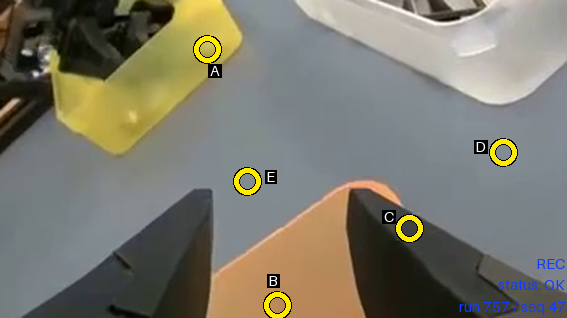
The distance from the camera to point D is 26.2 centimeters.
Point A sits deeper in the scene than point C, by 38.2 centimeters.
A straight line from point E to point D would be 15.9 centimeters long.
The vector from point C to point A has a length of 40.8 centimeters.
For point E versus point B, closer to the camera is point B.
